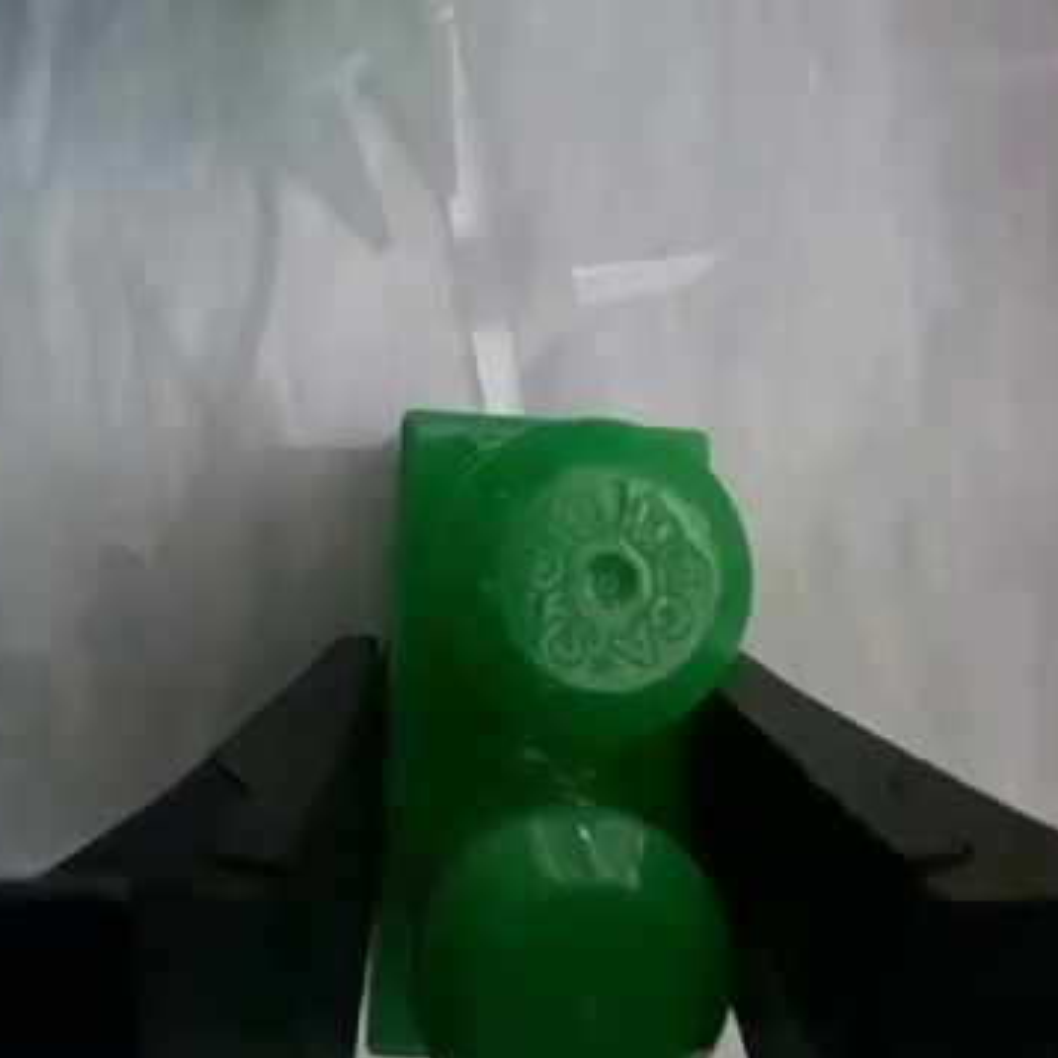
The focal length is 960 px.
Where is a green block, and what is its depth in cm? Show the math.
Location: (555, 739)
Edge pixels: (389, 738), (685, 752)
Span in pixels = √((685 - 389)² + (752 - 738)²) = 296 px
Actual span ≈ 2.6 cm
Distance = focal length × actual span / span in pixels = 960 × 2.6 / 296 = 8.4 cm
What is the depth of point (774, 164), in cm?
12.1
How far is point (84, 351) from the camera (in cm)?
10.8
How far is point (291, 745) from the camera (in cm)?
7.7
